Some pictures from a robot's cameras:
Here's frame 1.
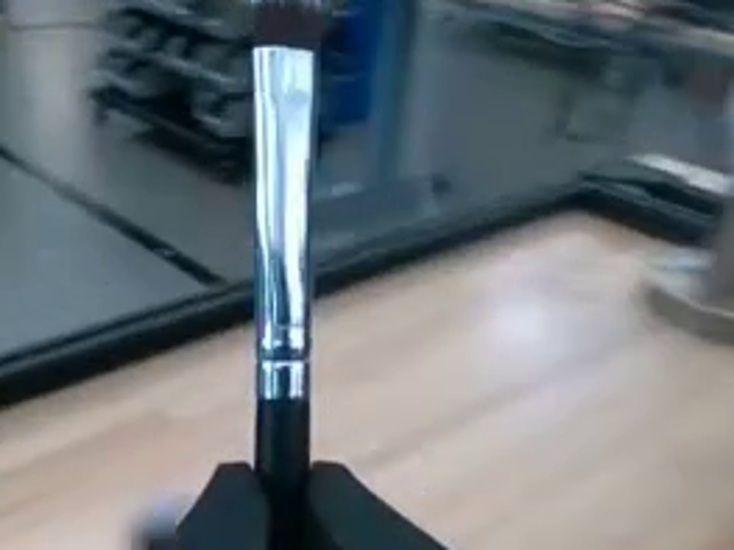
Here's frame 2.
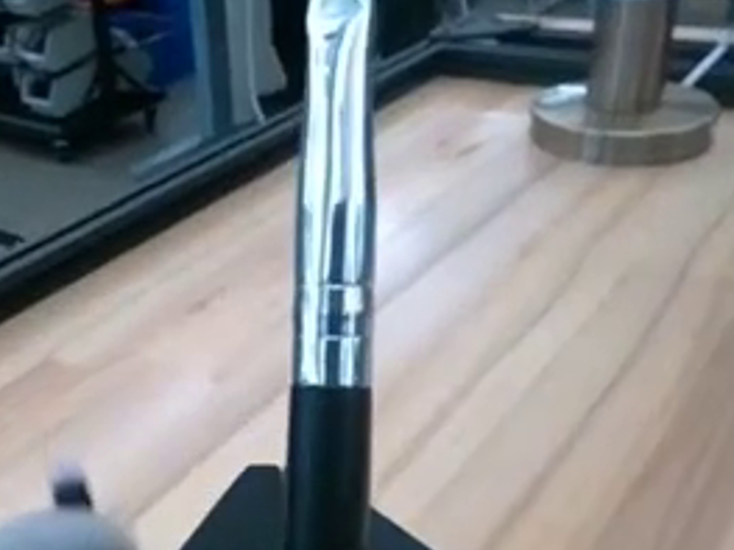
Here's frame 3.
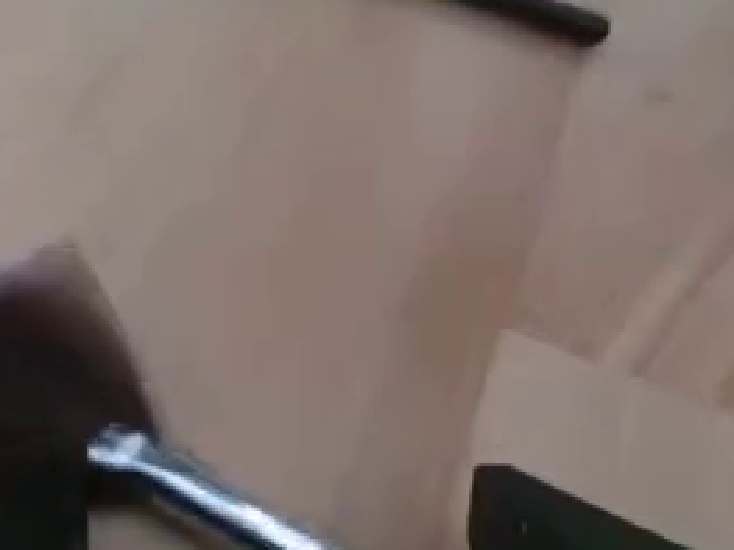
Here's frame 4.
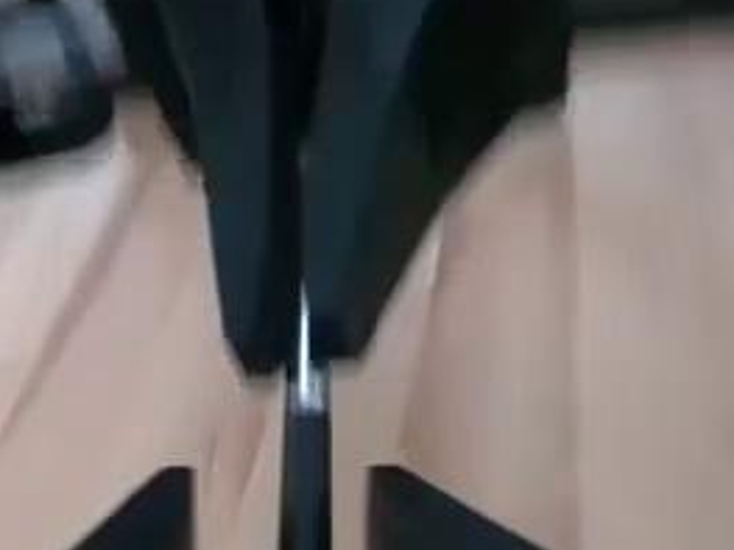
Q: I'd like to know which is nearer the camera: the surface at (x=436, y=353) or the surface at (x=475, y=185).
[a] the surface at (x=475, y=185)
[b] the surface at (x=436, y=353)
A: b
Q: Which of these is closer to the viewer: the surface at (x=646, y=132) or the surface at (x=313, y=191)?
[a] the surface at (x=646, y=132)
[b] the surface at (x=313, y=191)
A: b
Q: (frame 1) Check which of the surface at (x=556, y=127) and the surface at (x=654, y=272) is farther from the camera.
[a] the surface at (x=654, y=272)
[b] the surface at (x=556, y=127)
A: b
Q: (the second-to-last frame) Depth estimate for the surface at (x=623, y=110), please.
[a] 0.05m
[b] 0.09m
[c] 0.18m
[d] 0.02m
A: c
